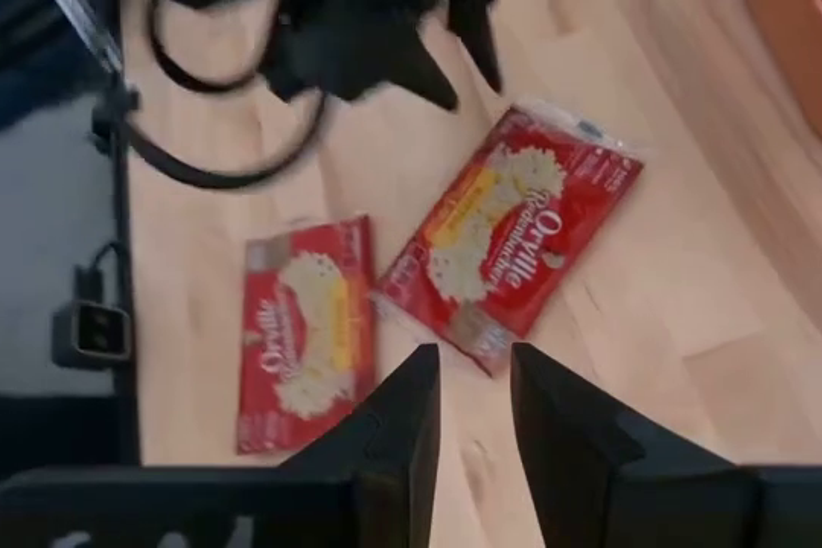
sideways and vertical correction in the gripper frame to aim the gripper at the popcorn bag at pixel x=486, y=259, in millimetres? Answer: Right: 22 mm, down: 44 mm.
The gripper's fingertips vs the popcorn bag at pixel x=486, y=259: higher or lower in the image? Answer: Lower.
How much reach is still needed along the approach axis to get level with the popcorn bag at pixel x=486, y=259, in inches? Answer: Approximately 8.0 in.
